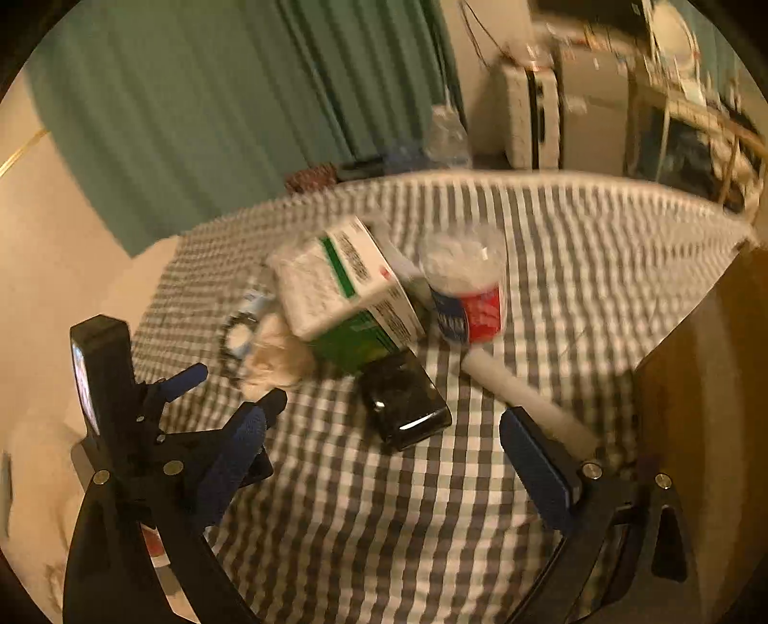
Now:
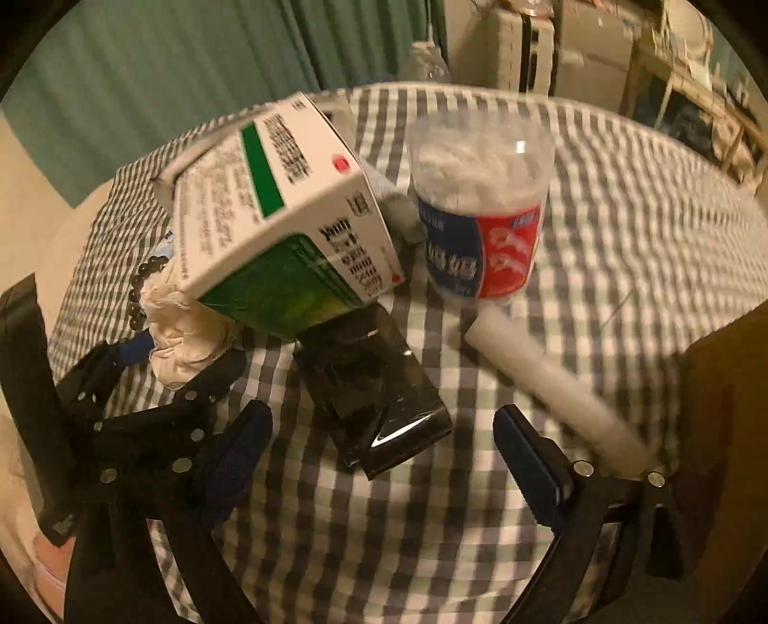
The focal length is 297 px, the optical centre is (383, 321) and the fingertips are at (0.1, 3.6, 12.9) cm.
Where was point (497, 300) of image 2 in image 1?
[484, 343]
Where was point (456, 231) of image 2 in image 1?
[450, 305]
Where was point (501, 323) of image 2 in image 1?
[484, 358]
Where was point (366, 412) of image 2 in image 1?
[396, 414]
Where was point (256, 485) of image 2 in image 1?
[322, 468]
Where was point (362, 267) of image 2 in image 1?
[398, 327]
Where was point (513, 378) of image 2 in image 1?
[493, 392]
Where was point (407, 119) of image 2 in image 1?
[425, 212]
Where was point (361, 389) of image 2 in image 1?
[395, 401]
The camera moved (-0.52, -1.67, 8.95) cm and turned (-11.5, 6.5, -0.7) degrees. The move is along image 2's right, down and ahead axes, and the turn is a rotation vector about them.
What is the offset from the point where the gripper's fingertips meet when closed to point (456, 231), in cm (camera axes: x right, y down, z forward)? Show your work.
In image 1: (450, 305)
Lens distortion: small
Corrected for the turn = (450, 305) rotated by (11.5, -6.5, 0.7) degrees = (417, 245)
Shift in x = 417 − 456 = -39 px
Pixels from centre = 417 − 383 = 34 px
Depth = (focal length × move right − pixels from centre × move ahead) ÷ shift = (297 × (-0.52) − 34 × 8.95) ÷ (-39) = (-154.44 − 304.3) ÷ (-39) = -458.74 ÷ (-39) = 11.8 cm
Right of the camera ≈ 3.0 cm
Down from the camera ≈ -3.7 cm
From the fingertips = (right, down, depth) − fingertips = (3.0, -3.7, 11.8) − (0.1, 3.6, 12.9) = (2.9, -7.3, -1.1) cm
Between the fingers? no
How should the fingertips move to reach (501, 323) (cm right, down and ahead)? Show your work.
In image 1: (484, 358)
Lens distortion: small
Corrected for the turn = (484, 358) rotated by (11.5, -6.5, 0.7) degrees = (447, 299)
Shift in x = 447 − 501 = -54 px
Pixels from centre = 447 − 383 = 64 px
Depth = (focal length × move right − pixels from centre × move ahead) ÷ shift = (297 × (-0.52) − 64 × 8.95) ÷ (-54) = (-154.44 − 572.8) ÷ (-54) = -727.24 ÷ (-54) = 13.5 cm
Right of the camera ≈ 5.7 cm
Down from the camera ≈ 0.1 cm
From the fingertips = (right, down, depth) − fingertips = (5.7, 0.1, 13.5) − (0.1, 3.6, 12.9) = (5.6, -3.5, 0.6) cm
Between the fingers? no
